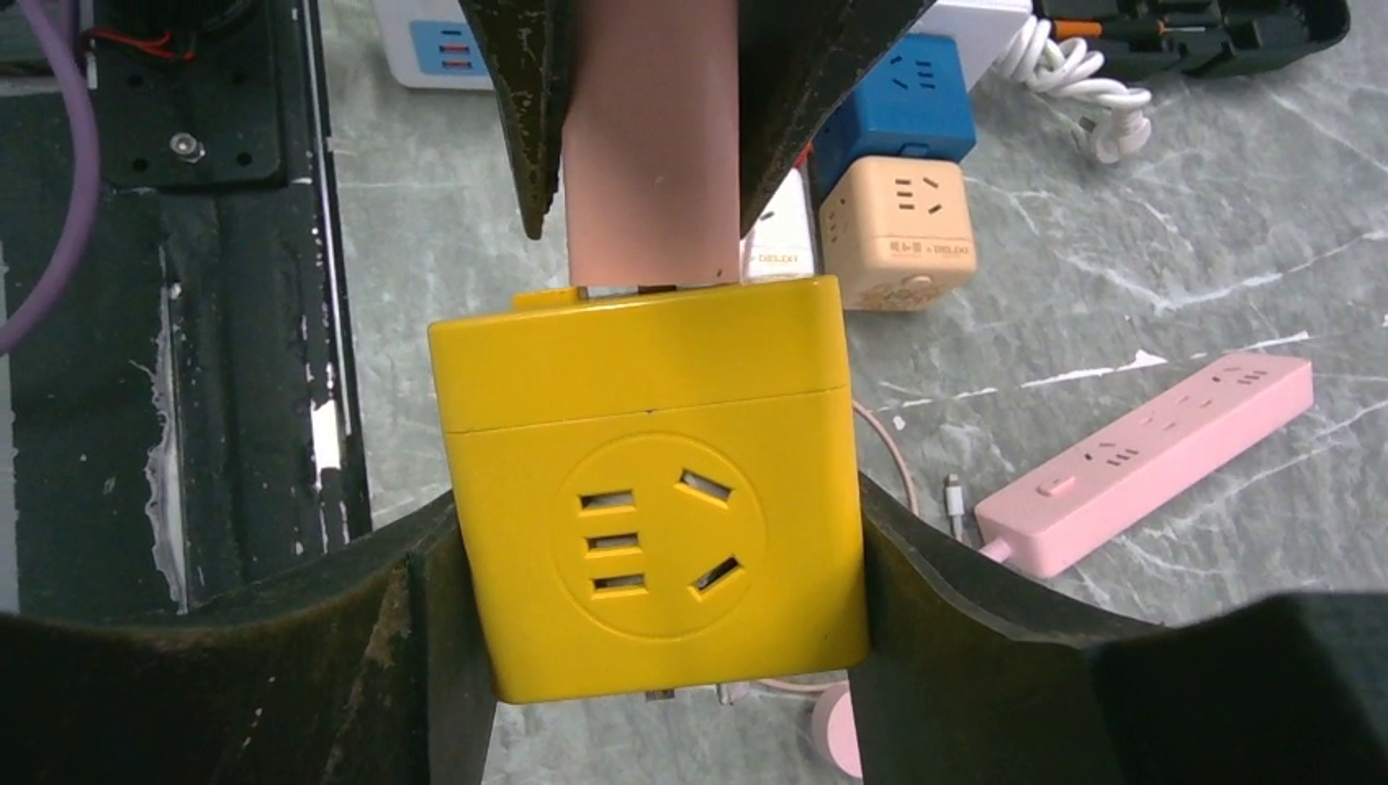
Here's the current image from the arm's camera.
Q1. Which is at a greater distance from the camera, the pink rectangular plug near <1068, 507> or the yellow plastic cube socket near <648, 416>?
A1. The pink rectangular plug is more distant.

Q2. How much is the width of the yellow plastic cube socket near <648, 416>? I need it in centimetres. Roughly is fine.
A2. About 6 cm, judging by the image.

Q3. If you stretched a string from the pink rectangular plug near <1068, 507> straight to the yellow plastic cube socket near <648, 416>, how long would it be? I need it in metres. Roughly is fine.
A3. It comes to 0.29 m.

